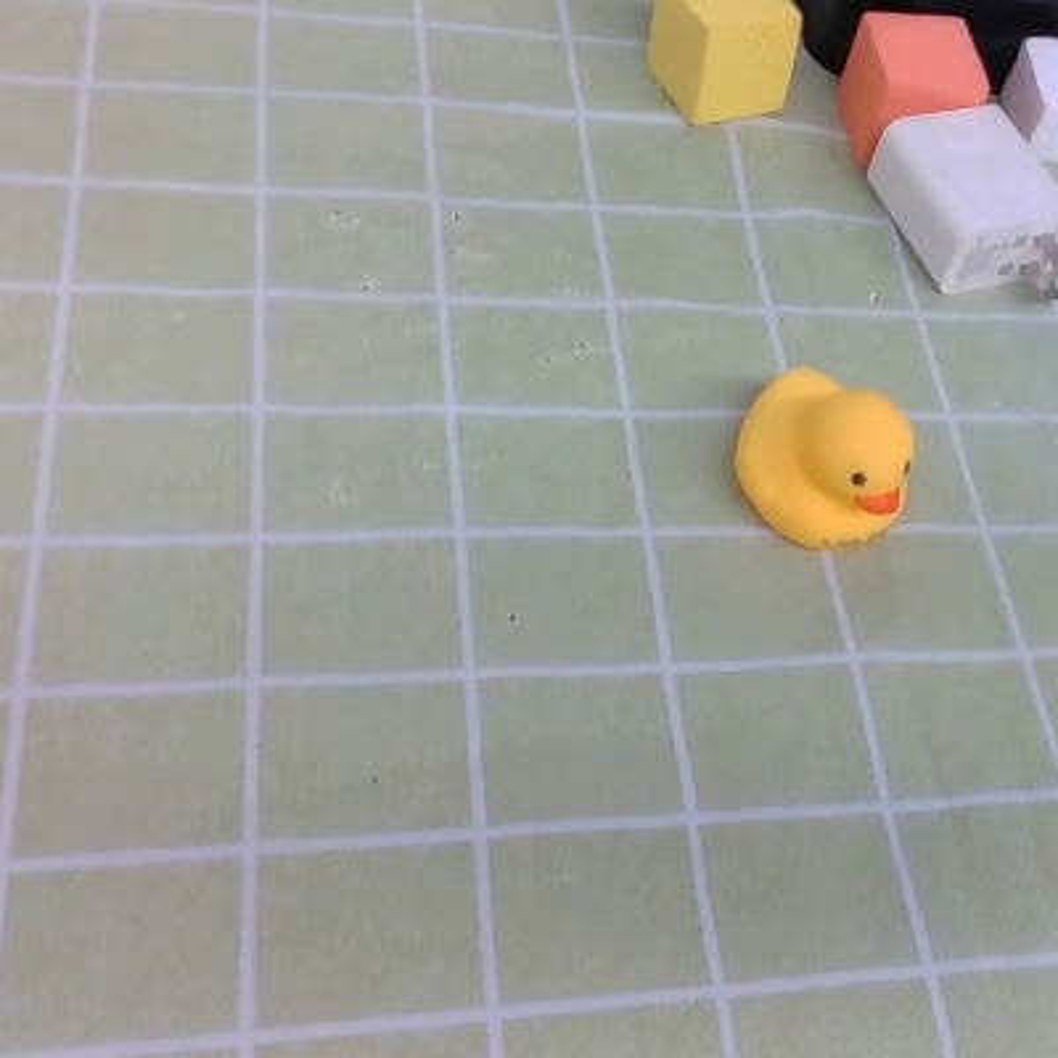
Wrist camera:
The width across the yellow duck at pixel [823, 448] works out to 1.9 in.
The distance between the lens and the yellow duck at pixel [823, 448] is 15.9 in.
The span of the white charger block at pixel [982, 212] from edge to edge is 1.9 in.
